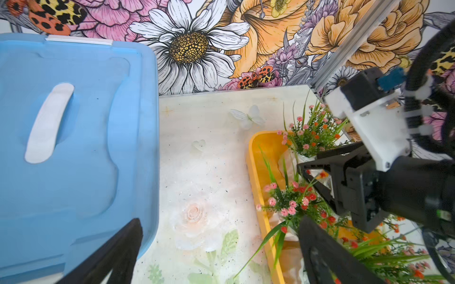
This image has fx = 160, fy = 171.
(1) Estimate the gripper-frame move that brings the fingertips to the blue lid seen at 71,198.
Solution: left: 153 mm / down: 38 mm / forward: 56 mm
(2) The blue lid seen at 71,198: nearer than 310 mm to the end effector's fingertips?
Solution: yep
